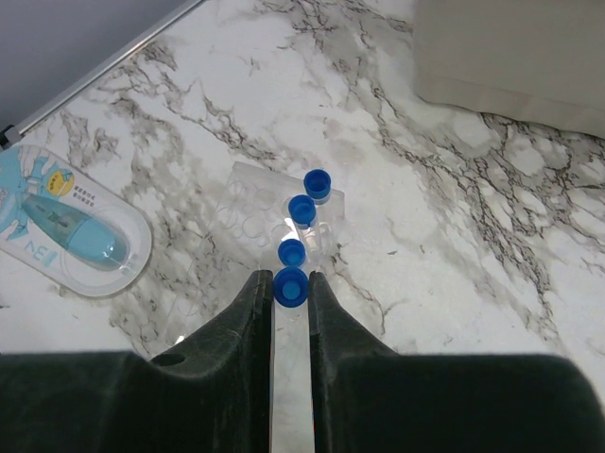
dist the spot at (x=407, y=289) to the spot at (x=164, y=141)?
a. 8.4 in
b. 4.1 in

a. 8.4 in

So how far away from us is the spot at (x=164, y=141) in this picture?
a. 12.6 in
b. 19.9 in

a. 12.6 in

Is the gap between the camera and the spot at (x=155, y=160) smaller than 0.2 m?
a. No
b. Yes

a. No

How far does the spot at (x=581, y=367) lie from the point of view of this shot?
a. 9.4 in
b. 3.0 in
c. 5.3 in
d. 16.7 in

a. 9.4 in

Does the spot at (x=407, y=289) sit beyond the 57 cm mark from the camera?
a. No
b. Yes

a. No

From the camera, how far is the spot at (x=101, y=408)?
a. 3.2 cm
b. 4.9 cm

a. 3.2 cm

